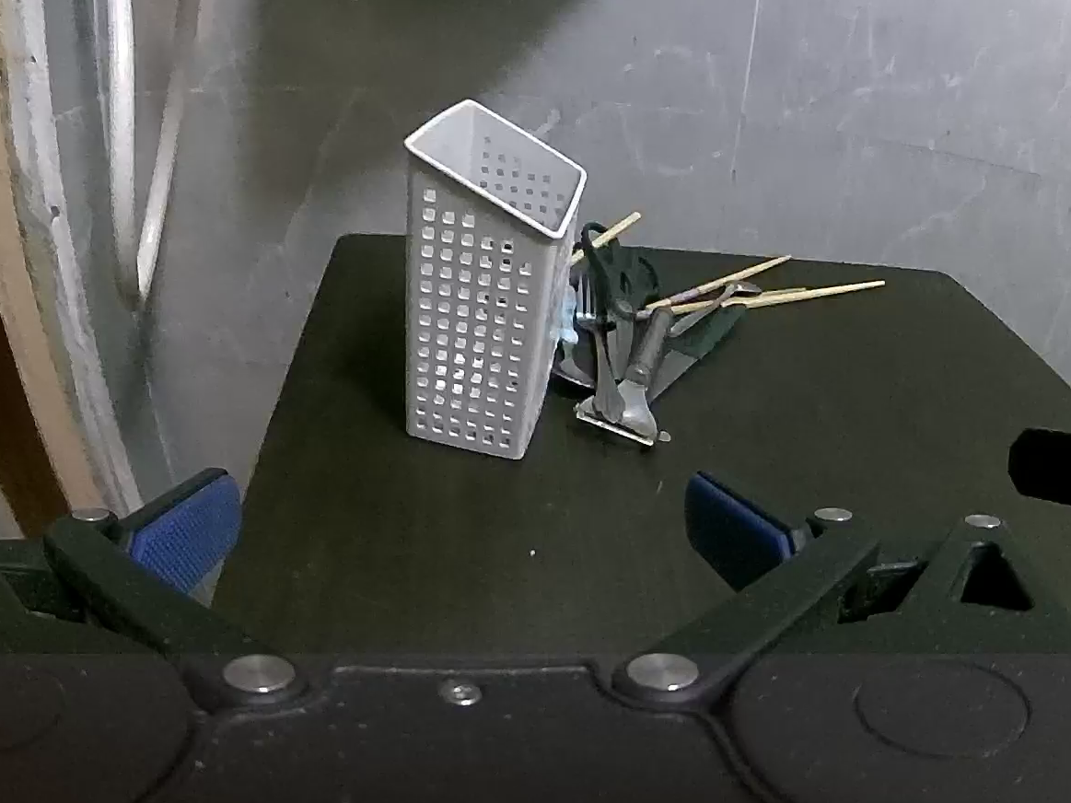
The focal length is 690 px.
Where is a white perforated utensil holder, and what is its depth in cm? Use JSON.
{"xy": [487, 292], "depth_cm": 33.2}
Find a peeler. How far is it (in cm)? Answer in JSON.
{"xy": [625, 402], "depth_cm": 41.2}
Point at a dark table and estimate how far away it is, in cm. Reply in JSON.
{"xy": [777, 439], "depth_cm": 40.1}
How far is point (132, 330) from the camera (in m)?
0.69
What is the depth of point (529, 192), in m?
0.42
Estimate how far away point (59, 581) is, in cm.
8.3
